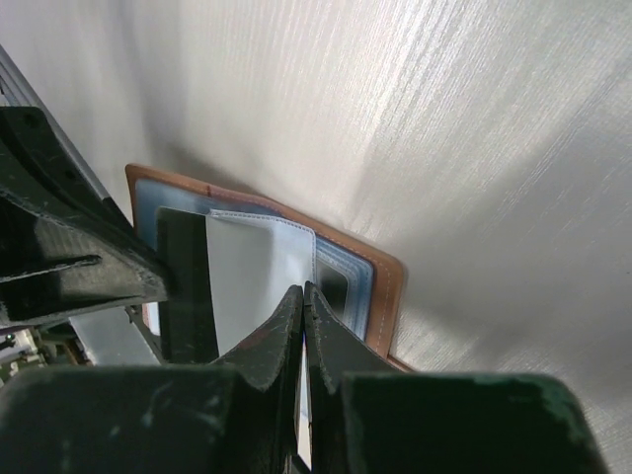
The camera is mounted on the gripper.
<question>Between the spot at <304, 236> and the spot at <309, 348>, what's closest to the camera?</question>
<answer>It's the spot at <309, 348>.</answer>
<question>How far from the camera would you say the spot at <309, 238> is?</question>
<answer>14.6 cm.</answer>
<question>Estimate the distance from the camera to the spot at <156, 199>.</question>
<answer>Close to 19.2 cm.</answer>
